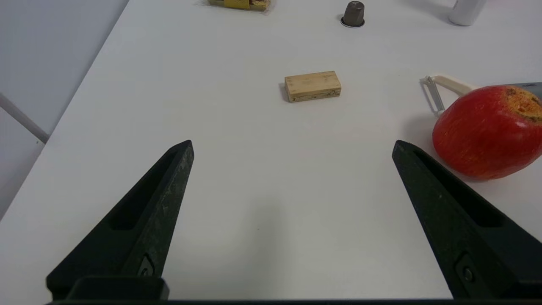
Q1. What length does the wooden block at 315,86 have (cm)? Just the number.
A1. 6.2

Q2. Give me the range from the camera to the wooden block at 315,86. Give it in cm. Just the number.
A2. 30.7

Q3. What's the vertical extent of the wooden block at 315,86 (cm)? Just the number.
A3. 1.6

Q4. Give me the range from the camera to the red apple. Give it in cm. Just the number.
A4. 20.9

